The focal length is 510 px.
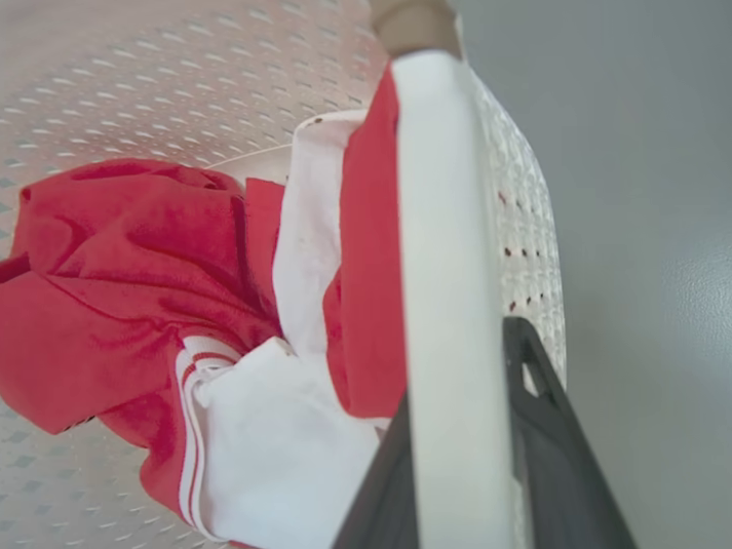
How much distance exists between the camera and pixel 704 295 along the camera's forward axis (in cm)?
22.9

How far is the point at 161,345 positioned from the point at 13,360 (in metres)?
0.067

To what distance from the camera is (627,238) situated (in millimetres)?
250

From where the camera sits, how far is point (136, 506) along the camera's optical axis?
0.272 m

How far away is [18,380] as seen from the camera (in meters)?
0.236

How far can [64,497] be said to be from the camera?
268 mm

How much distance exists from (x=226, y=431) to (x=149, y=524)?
106mm

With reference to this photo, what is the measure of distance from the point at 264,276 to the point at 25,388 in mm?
112

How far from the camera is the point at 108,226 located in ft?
0.734

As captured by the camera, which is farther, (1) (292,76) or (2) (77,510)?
(2) (77,510)

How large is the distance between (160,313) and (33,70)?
0.313 ft

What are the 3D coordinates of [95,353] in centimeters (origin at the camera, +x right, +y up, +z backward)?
(-10.9, -3.3, -22.8)

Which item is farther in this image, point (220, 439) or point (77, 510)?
point (77, 510)

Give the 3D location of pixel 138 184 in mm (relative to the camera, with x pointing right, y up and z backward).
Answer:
(-93, 37, -230)

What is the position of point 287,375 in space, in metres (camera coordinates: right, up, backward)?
(-0.028, -0.037, -0.192)

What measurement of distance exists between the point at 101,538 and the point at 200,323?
0.442ft

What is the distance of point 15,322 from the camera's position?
23.0 cm

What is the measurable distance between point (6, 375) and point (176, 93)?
0.452 feet

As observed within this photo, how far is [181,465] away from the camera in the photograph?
0.702 ft

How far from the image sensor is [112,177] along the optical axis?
23.4 cm
